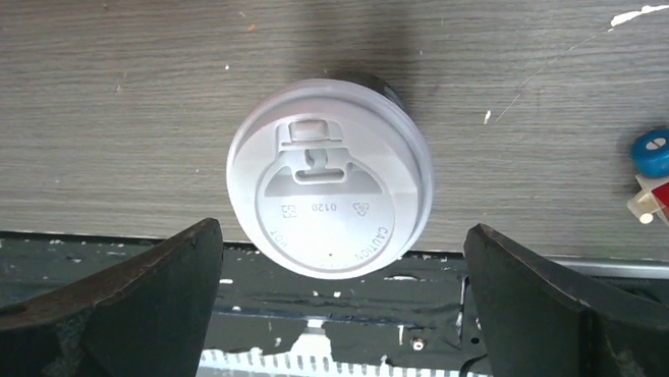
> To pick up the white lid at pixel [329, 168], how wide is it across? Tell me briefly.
The white lid at pixel [329, 168] is approximately 3.3 in in width.
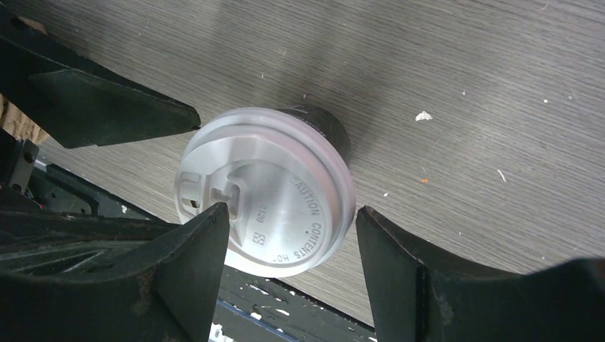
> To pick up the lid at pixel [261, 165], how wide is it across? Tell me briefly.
The lid at pixel [261, 165] is approximately 3.2 in in width.
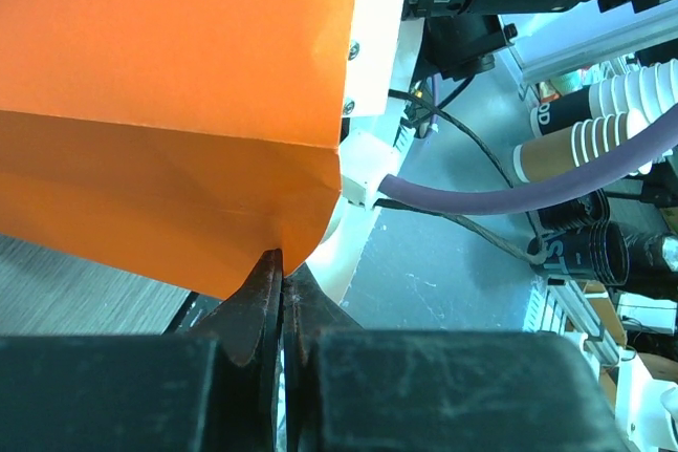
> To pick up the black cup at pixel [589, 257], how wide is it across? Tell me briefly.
The black cup at pixel [589, 257] is approximately 2.9 in in width.
